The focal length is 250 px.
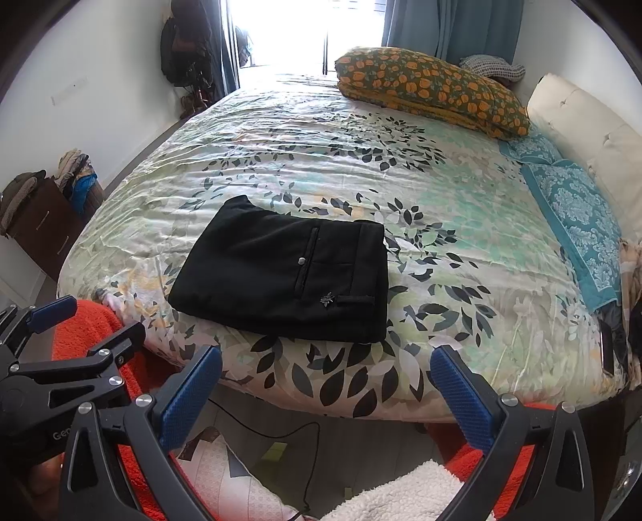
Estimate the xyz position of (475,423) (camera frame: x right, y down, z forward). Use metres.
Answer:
(0.058, 0.057, 0.070)

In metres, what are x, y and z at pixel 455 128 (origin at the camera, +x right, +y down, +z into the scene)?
(0.589, -0.665, 0.855)

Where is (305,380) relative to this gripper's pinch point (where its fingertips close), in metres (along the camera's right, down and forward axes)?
(-0.027, 0.104, 0.180)

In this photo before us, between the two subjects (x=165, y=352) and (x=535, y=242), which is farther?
(x=535, y=242)

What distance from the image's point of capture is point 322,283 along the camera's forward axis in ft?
1.093

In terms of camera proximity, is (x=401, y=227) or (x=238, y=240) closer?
(x=238, y=240)

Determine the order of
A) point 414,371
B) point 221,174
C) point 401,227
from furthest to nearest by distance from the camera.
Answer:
point 221,174, point 401,227, point 414,371

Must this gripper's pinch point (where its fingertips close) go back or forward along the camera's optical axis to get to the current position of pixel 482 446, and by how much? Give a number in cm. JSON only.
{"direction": "back", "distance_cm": 6.9}

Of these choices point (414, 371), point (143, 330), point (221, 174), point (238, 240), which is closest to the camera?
point (143, 330)

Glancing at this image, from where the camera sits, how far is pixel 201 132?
743 mm

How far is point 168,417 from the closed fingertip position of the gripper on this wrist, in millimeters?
88

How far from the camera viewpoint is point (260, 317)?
0.308m

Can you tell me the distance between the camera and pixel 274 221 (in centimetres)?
40.7

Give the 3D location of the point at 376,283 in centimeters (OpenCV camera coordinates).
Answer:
(7.2, 1.1, 33.7)

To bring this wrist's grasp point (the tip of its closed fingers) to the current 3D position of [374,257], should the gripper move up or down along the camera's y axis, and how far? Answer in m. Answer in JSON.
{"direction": "up", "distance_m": 0.062}

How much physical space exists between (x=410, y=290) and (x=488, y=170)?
0.650 metres

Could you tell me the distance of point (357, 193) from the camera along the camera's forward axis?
531 millimetres

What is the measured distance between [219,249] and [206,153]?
0.471 meters

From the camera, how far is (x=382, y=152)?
2.180ft

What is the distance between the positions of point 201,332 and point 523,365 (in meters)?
0.534

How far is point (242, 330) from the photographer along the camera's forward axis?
335 mm

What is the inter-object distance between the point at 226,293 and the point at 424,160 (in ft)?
2.255

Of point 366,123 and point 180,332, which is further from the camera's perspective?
point 366,123

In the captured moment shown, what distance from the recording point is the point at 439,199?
55.0 cm

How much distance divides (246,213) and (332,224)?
0.516ft

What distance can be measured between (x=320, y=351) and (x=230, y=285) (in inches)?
6.12

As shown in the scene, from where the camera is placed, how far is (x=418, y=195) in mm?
550
